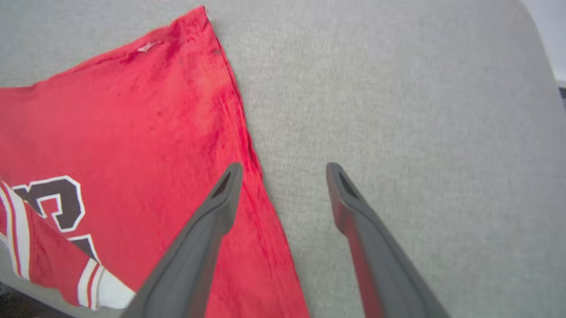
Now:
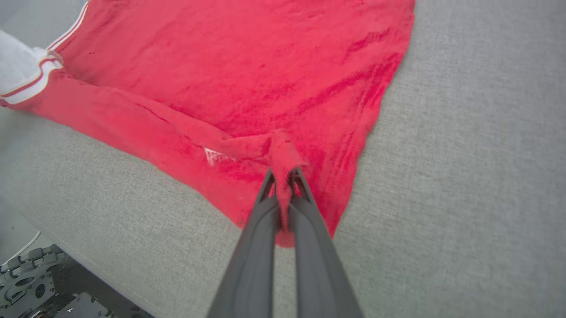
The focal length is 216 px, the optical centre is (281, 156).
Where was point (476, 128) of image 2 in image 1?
[358, 123]
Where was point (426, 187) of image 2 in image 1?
[316, 178]
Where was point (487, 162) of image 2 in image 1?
[366, 152]
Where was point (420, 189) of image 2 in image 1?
[311, 181]
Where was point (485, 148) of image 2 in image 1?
[364, 140]
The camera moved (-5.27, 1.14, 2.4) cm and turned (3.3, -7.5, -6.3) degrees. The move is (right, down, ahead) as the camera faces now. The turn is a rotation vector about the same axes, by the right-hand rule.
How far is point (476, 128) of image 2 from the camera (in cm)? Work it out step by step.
Match in image 1: (358, 123)
Lens distortion: too large to triangulate
Depth ~ 15.8 cm
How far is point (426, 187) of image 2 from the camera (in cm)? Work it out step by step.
Match in image 1: (316, 178)
Lens distortion: small
With the camera's turn undone = (316, 178) rotated by (-3.3, 7.5, 6.3) degrees = (343, 197)
Parallax in x = 343 - 426 = -83 px
Pixels from centre = 343 - 281 = 62 px
Depth = (focal length * move right - pixels from centre * move ahead) / parallax = (216 * (-5.27) - 62 * 2.4) / (-83) = (-1138.32 - 148.8) / (-83) = -1287.12 / (-83) = 15.5 cm
